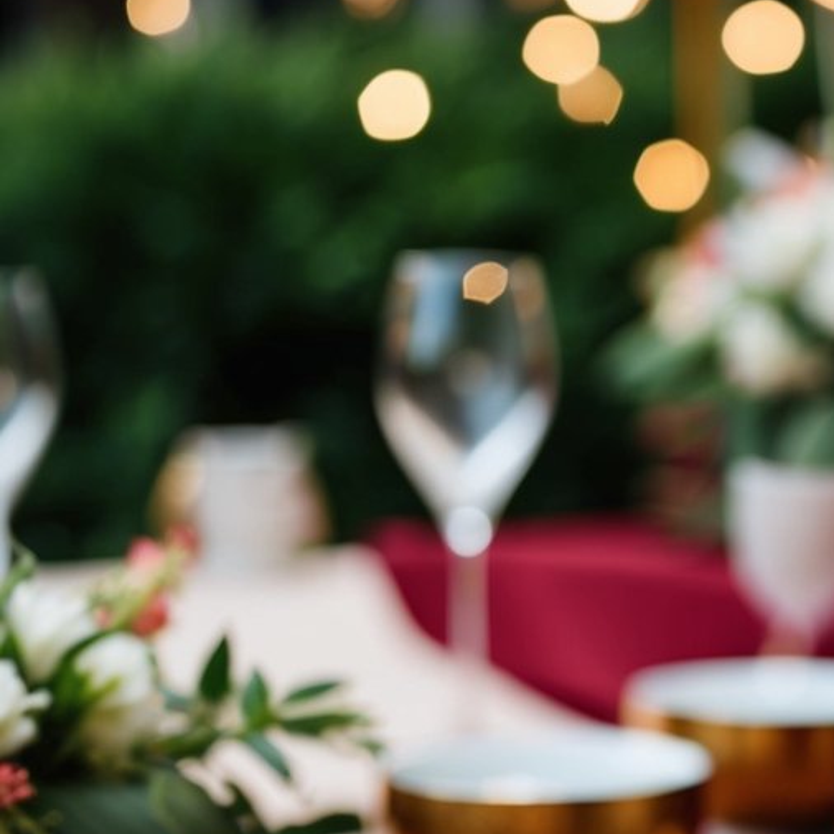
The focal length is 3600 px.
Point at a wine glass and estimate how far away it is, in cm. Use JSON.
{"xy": [467, 402], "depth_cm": 160.1}
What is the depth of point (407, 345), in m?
1.600
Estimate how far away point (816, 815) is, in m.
1.511
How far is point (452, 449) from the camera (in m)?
1.609
